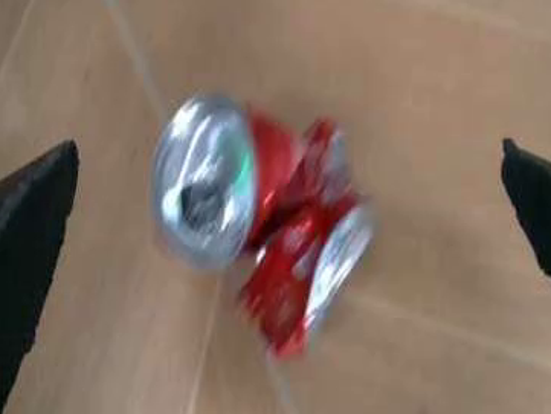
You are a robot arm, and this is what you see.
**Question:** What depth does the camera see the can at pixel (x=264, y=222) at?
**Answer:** 19.0cm

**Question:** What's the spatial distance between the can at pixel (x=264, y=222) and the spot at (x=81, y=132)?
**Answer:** 12.4cm

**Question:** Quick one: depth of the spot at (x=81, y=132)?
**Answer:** 25.5cm

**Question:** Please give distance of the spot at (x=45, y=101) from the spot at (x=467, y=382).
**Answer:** 23.8cm

